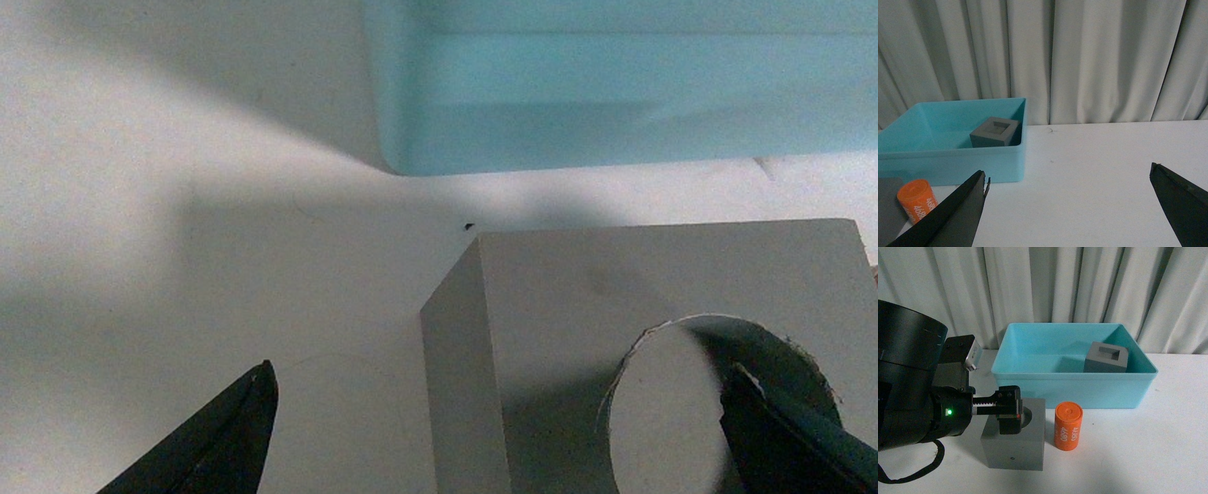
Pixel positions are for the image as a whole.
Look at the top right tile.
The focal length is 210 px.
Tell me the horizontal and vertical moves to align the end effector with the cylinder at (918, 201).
Left by 20.1 centimetres, down by 19.0 centimetres.
